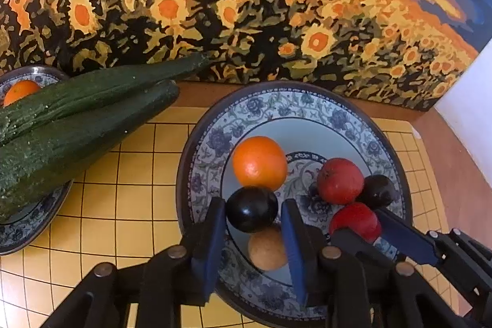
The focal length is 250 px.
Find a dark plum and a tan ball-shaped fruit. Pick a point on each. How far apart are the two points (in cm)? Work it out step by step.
Dark plum: pixel (251, 209), depth ~ 11.2 cm
Tan ball-shaped fruit: pixel (267, 249), depth ~ 11.8 cm
Offset in the image plane ~ 2.5 cm
Depth offset = 11.8 - 11.2 = 0.6 cm
Distance = sqrt(offset in the image plane**2 + depth offset**2) = sqrt(2.5**2 + 0.6**2) = 2.6 cm
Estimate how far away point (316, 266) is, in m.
0.072
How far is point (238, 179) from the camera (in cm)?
14.0
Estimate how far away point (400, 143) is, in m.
0.223
